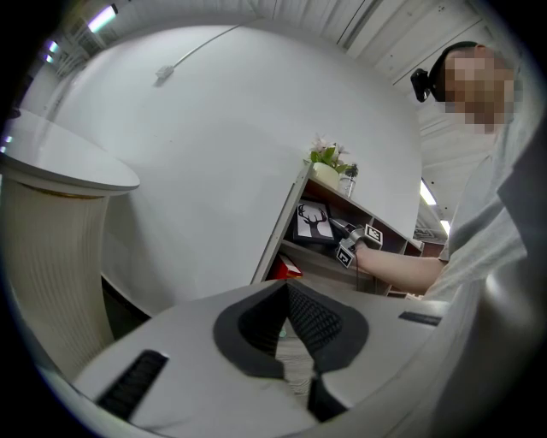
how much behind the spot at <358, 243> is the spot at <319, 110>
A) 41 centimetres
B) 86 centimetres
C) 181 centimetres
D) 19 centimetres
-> D) 19 centimetres
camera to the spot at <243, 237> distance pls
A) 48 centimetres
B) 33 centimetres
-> A) 48 centimetres
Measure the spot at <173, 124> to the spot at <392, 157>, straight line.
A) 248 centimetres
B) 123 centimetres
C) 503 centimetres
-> B) 123 centimetres
